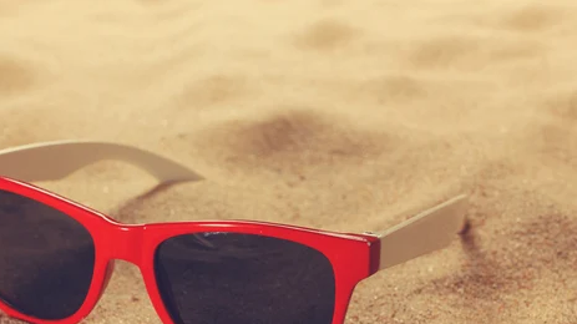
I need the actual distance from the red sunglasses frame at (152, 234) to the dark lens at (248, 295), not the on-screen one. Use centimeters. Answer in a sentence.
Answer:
The real-world distance between the red sunglasses frame at (152, 234) and the dark lens at (248, 295) is approximately 3.4 cm.
